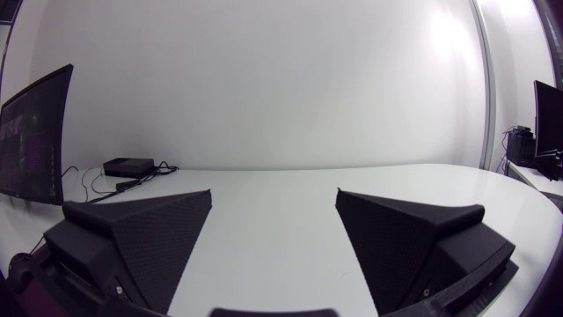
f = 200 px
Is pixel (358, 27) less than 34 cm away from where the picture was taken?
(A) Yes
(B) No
(B) No
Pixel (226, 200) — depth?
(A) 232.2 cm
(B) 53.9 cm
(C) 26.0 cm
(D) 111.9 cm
(B) 53.9 cm
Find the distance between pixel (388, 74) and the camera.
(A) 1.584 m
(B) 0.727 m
(B) 0.727 m
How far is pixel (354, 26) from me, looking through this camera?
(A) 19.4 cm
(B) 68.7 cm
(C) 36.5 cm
(B) 68.7 cm
